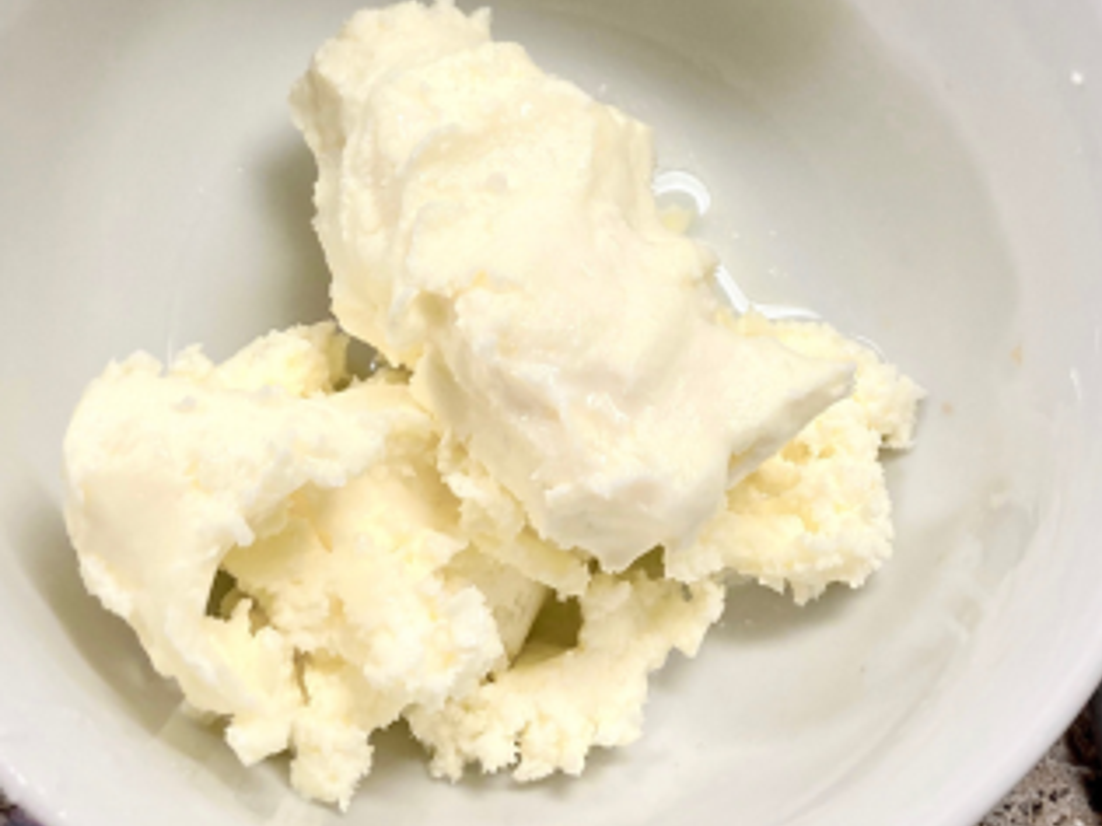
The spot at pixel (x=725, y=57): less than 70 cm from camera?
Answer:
Yes.
